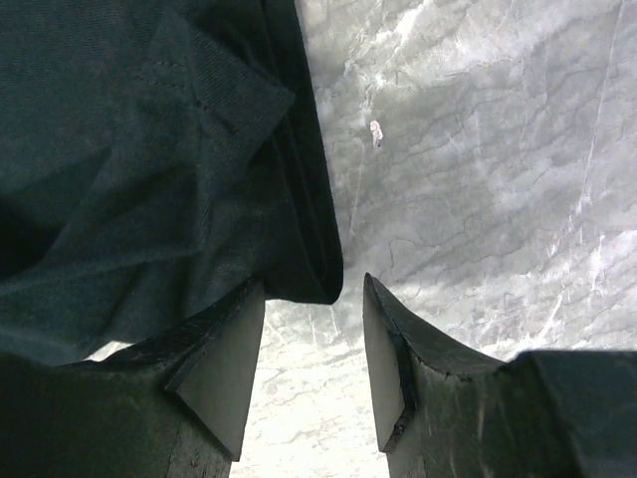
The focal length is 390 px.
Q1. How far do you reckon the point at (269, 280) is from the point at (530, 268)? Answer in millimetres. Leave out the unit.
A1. 100

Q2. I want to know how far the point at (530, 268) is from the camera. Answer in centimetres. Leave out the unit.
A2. 14.9

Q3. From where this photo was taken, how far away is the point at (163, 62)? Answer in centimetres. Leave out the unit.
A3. 11.0

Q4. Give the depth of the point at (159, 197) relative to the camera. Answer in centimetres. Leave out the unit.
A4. 12.7

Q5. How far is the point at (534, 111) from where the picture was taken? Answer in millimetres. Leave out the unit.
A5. 121

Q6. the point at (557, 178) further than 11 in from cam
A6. no

